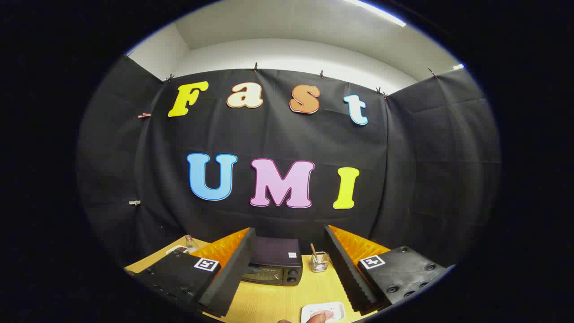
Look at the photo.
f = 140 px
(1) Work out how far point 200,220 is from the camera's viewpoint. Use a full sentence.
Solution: Point 200,220 appears at a camera distance of 69.8 centimeters.
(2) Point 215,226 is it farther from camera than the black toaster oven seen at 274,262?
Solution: yep
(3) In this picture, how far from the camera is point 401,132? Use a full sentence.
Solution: The distance between the lens and point 401,132 is 81.1 centimeters.
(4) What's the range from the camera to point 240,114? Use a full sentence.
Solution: The range from the camera to point 240,114 is 75.0 centimeters.
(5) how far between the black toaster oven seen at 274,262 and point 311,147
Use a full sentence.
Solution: The straight-line distance between the black toaster oven seen at 274,262 and point 311,147 is 66.6 centimeters.
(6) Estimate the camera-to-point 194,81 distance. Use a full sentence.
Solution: Seen from the camera, point 194,81 lies at a depth of 70.8 centimeters.
